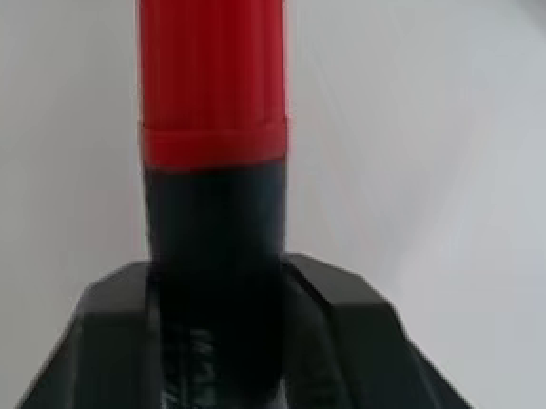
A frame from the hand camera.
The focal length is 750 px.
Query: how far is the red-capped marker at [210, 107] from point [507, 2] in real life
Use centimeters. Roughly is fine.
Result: In the real scene, point [507, 2] and the red-capped marker at [210, 107] are separated by 18 cm, point to point.
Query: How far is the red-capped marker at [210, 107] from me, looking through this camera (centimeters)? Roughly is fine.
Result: Relative to the camera, the red-capped marker at [210, 107] sits at a depth of 8 cm.
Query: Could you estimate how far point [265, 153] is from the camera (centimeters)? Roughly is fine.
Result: From where the picture was taken, point [265, 153] is about 9 cm away.
